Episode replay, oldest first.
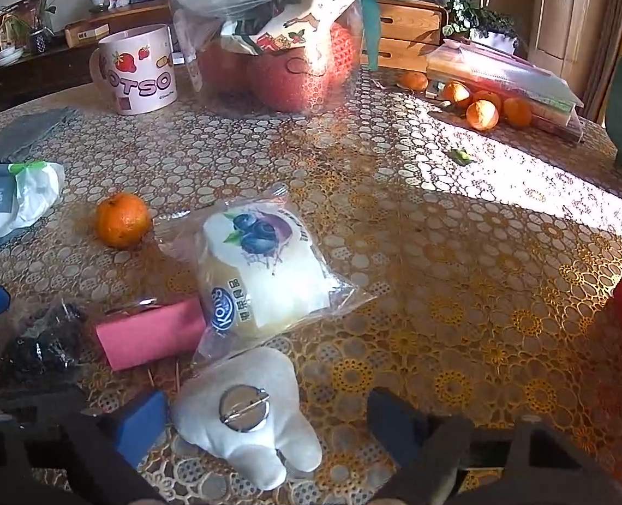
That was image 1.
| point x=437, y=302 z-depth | 21 cm |
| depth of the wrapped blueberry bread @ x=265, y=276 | 17 cm |
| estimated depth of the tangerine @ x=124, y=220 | 23 cm |
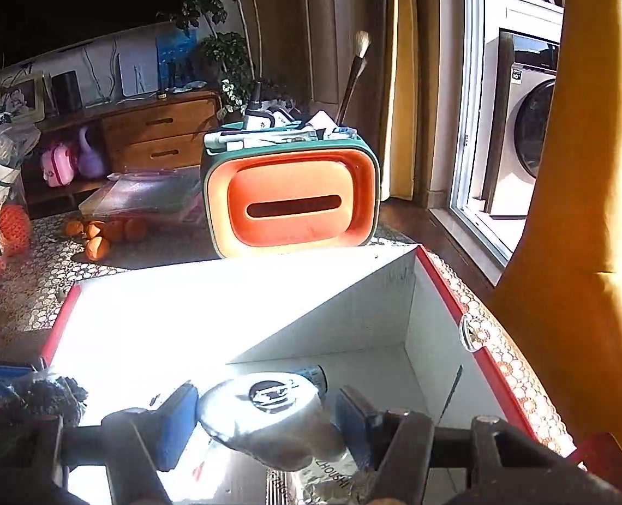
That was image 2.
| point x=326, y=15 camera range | 142 cm |
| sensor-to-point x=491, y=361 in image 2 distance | 20 cm |
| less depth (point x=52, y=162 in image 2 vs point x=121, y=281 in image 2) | point x=121, y=281 in image 2 |
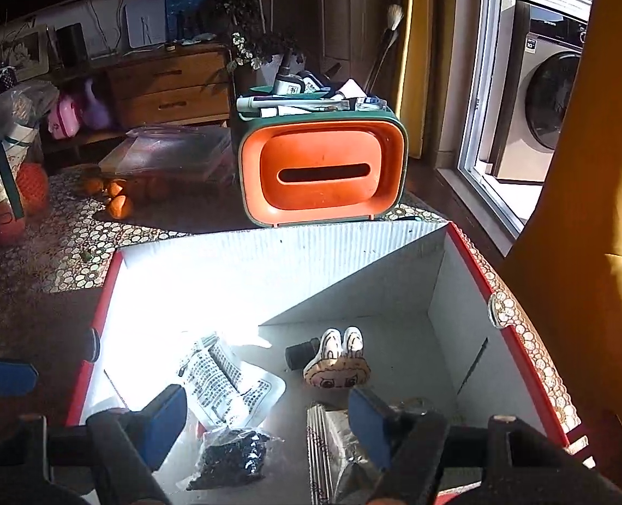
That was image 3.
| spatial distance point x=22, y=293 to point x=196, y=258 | 28 cm |
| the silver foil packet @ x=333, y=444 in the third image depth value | 25 cm |
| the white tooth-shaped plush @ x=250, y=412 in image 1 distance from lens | 14 cm |
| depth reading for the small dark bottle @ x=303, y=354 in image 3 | 32 cm |
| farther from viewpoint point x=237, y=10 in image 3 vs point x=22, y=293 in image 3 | point x=237, y=10 in image 3 |
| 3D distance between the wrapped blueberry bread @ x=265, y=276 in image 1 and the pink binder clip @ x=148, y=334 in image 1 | 6 cm |
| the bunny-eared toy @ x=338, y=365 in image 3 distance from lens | 30 cm |
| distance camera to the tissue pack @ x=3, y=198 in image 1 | 24 cm |
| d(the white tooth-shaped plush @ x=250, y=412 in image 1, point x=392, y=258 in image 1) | 13 cm |
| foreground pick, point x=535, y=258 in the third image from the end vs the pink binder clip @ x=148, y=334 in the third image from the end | the pink binder clip @ x=148, y=334 in the third image from the end |
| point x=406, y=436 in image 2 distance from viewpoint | 8 cm |
